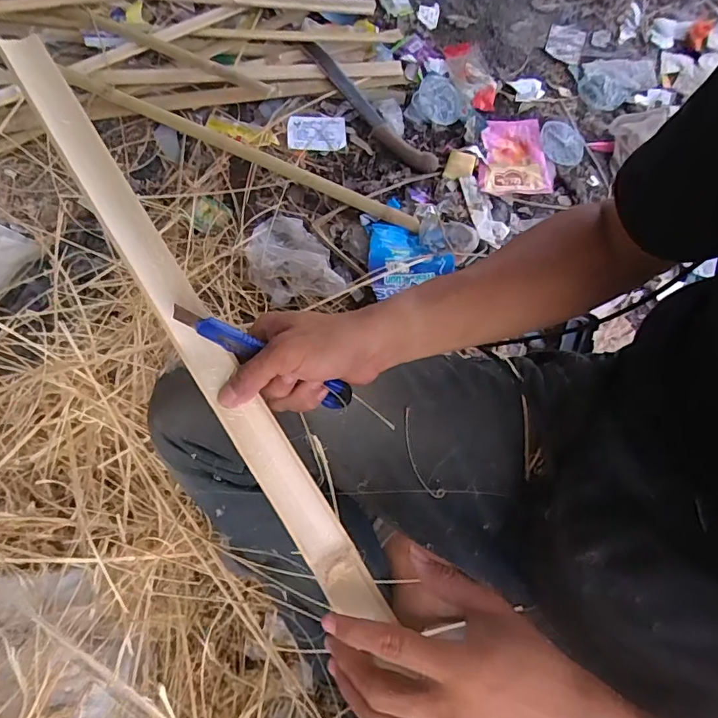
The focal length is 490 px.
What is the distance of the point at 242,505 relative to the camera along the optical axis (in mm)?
497

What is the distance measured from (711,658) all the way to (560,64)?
1.004 metres

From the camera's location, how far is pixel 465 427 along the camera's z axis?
1.576 ft

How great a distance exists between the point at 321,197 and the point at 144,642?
2.226 ft

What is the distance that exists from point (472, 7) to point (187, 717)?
49.23 inches

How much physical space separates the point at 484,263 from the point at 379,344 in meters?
0.115

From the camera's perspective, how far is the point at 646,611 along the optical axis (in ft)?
1.224

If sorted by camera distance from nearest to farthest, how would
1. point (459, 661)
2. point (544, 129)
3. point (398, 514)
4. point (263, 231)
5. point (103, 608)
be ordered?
point (459, 661) < point (398, 514) < point (103, 608) < point (263, 231) < point (544, 129)

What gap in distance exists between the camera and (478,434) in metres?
0.479

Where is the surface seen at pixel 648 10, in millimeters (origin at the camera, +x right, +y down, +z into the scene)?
(607, -737, 1023)

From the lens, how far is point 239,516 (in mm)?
506

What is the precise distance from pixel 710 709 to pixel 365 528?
319 millimetres

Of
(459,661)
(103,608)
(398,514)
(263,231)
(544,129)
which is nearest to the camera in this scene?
(459,661)

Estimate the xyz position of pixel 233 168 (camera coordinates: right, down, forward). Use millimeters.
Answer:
(-219, -333, 824)

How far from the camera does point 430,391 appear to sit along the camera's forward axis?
0.491 metres

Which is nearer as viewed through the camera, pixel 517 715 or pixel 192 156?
pixel 517 715

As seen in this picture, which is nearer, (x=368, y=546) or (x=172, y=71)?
(x=368, y=546)

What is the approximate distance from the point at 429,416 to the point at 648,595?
208 millimetres

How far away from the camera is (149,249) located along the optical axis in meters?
0.383

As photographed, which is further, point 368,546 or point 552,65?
point 552,65

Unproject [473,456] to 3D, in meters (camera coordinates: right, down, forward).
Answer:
(0.106, 0.089, 0.477)

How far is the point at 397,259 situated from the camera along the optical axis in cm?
79.9

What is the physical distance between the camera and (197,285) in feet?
2.400
